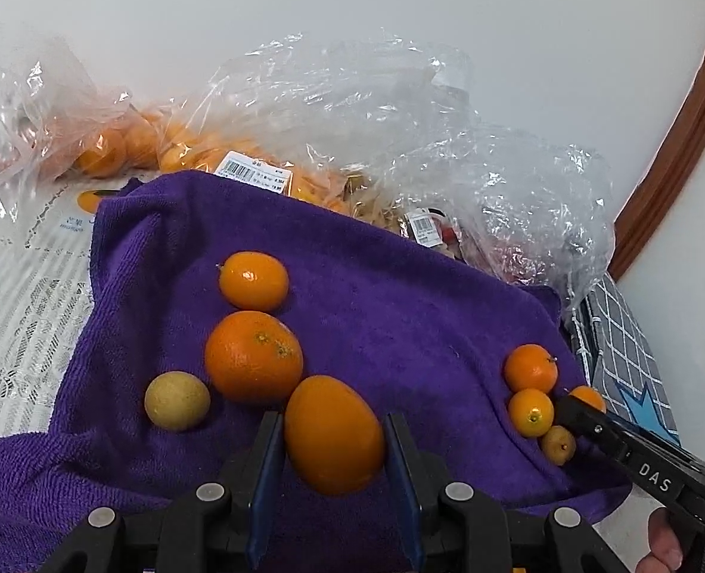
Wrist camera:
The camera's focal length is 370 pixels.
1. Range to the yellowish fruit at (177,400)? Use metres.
The camera is 0.115 metres from the yellowish fruit at (177,400).
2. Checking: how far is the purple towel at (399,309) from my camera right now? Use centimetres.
I'd say 26.0 centimetres.
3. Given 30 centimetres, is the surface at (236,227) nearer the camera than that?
Yes
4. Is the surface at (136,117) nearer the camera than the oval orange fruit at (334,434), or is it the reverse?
The oval orange fruit at (334,434) is nearer the lens.
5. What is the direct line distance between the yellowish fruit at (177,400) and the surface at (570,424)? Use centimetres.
Somewhere around 23.1 centimetres.
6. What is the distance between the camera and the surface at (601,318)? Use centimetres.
The depth is 37.6 centimetres.
